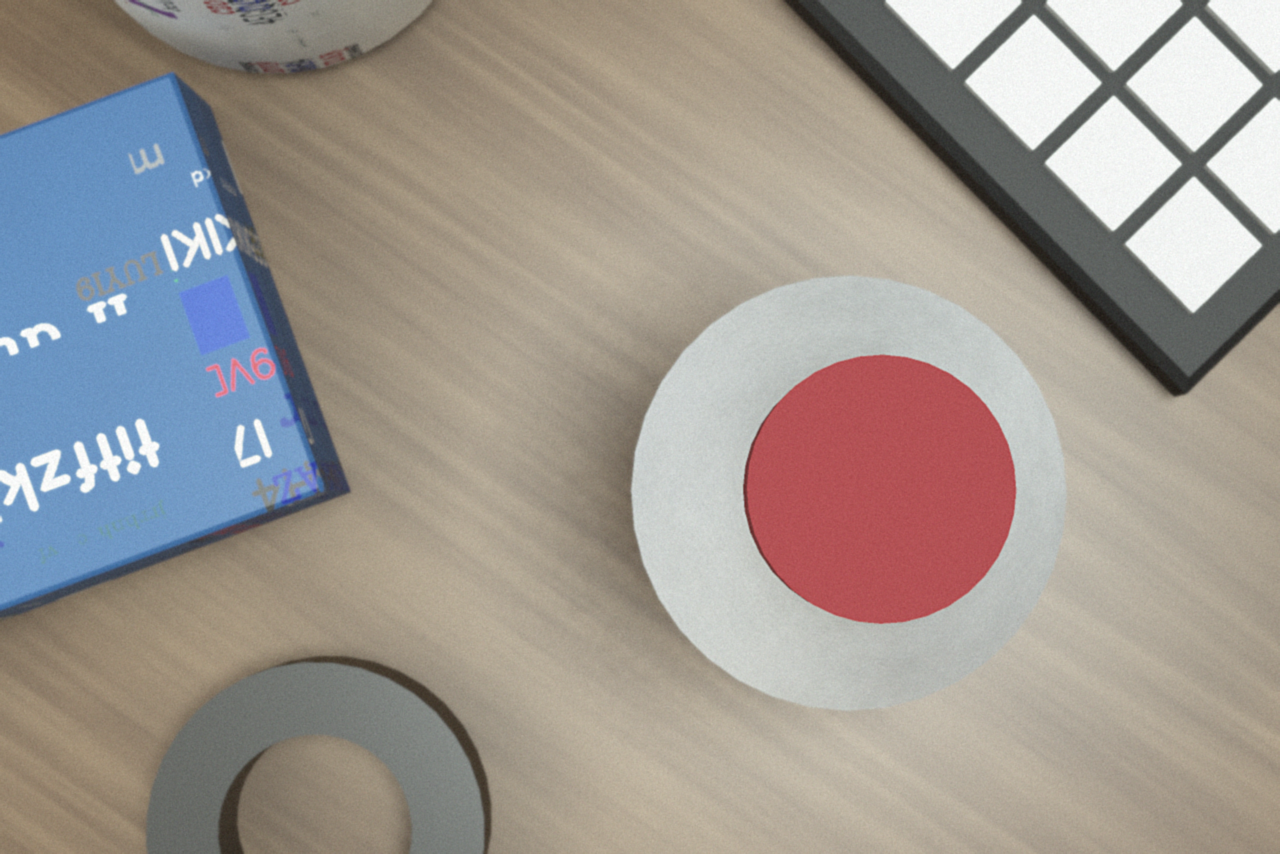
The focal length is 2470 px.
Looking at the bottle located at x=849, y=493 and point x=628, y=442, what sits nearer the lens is the bottle located at x=849, y=493.
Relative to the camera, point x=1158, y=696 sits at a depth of 42.5 cm.
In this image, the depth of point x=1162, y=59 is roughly 41.2 cm.
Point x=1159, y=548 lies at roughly 42.6 cm from the camera.
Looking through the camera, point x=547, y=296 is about 42.8 cm away.
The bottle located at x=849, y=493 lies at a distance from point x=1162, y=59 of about 16.6 cm.
